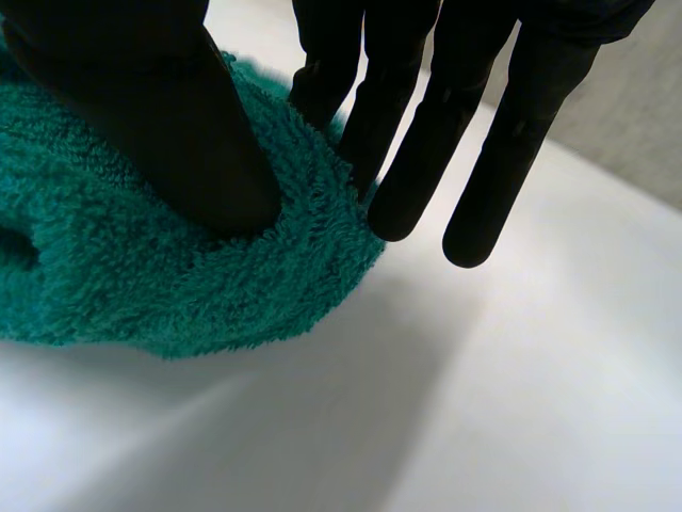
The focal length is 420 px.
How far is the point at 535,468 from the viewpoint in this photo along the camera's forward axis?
7.15 inches

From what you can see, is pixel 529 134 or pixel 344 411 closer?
pixel 529 134

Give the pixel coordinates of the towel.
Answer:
(129, 277)

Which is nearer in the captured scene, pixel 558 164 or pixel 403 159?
pixel 403 159

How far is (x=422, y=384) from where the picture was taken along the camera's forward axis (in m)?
0.19

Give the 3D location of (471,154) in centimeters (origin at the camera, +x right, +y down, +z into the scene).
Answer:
(13.4, -9.8, 42.0)

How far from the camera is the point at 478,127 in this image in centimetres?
50.4

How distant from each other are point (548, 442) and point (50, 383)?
0.21 meters

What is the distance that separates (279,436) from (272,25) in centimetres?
53.7

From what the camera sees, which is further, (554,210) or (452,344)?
(554,210)

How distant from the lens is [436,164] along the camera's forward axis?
0.13 m

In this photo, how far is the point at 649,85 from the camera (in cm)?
51.2

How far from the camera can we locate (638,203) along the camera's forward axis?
0.49 metres

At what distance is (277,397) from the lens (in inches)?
6.85

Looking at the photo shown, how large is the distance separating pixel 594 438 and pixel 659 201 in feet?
1.59

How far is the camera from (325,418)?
173 mm

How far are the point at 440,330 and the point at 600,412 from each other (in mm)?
88

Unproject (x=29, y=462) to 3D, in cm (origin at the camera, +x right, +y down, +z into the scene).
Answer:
(-10.2, 7.0, 13.8)
